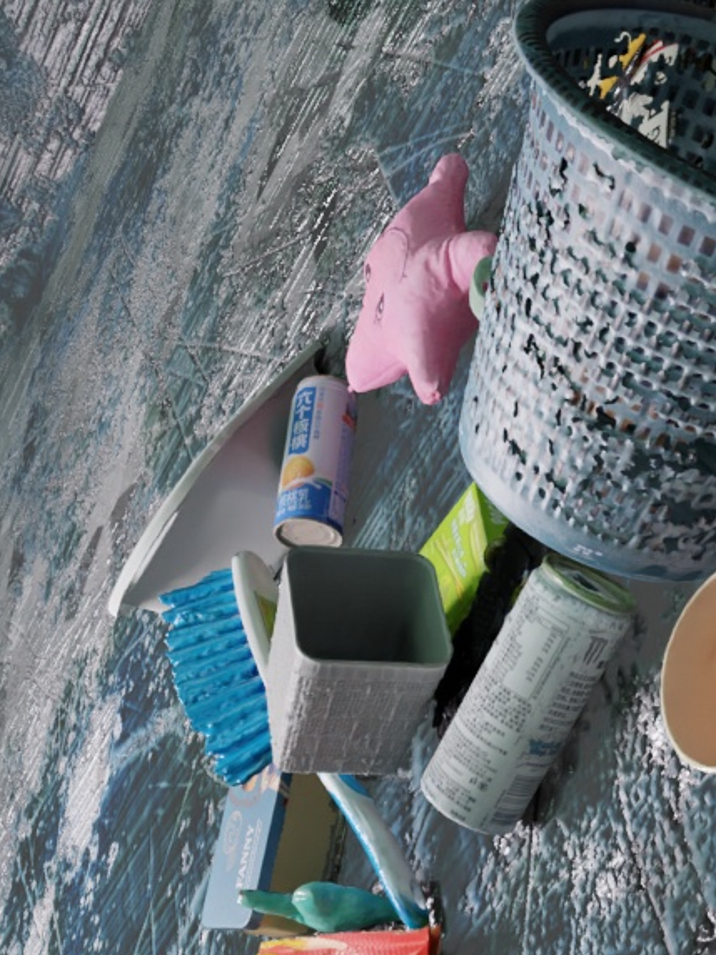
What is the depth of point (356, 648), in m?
0.857
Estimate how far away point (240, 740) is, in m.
0.941
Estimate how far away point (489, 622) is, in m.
0.847
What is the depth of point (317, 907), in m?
0.927
